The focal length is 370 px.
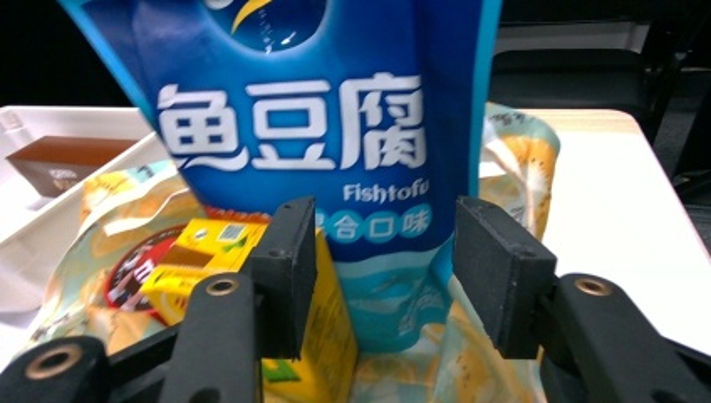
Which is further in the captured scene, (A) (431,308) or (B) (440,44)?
(A) (431,308)

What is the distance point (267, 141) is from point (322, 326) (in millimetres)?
81

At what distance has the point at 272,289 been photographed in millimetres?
75

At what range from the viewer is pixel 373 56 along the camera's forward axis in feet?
0.416

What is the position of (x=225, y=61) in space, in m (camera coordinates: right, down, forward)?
(-0.053, -0.057, 0.149)

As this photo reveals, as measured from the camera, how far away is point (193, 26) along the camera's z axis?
5.81 inches

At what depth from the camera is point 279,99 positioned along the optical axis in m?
0.147

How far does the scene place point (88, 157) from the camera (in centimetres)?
35.8

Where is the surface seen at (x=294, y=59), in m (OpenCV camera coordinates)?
(-0.023, -0.054, 0.140)

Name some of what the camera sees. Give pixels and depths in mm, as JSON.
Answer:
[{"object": "tall blue foil snack pouch", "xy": [336, 126], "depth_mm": 142}]

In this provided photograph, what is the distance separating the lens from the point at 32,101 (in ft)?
3.951

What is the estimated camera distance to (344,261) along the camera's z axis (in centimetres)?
16.5

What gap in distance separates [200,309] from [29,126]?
0.549 m

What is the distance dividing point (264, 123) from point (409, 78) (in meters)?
0.063

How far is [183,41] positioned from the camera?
0.150 m

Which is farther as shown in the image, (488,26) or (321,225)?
(321,225)

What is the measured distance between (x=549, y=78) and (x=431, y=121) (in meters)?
0.992

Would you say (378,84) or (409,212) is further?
(409,212)
